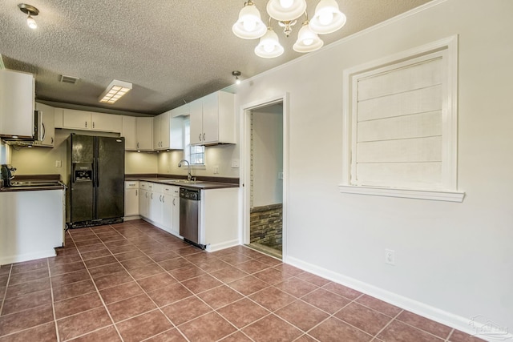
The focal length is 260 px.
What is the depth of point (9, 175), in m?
3.299
